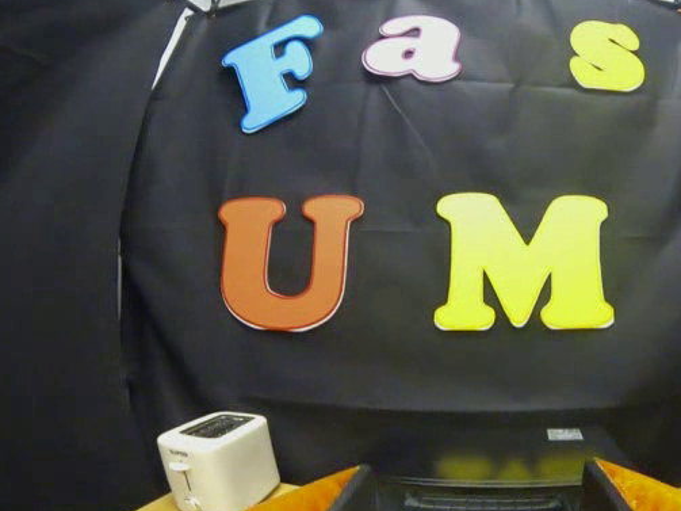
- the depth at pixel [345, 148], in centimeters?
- Roughly 90.1 centimeters
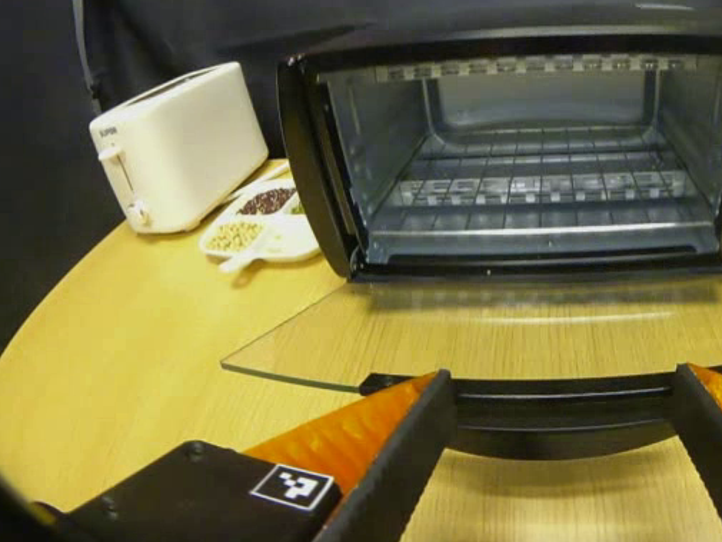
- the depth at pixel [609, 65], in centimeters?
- Roughly 18.8 centimeters
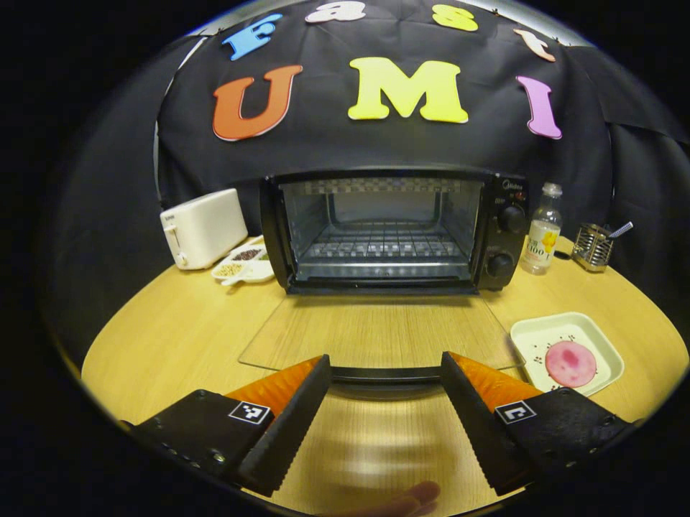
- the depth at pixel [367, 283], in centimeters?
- Roughly 31.8 centimeters
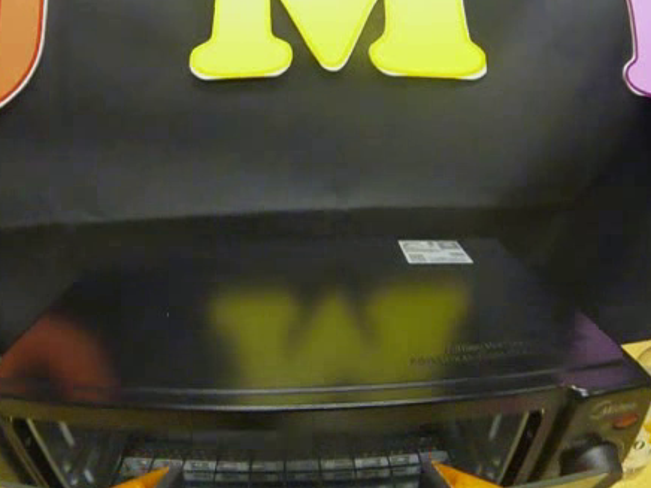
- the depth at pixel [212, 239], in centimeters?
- Roughly 50.9 centimeters
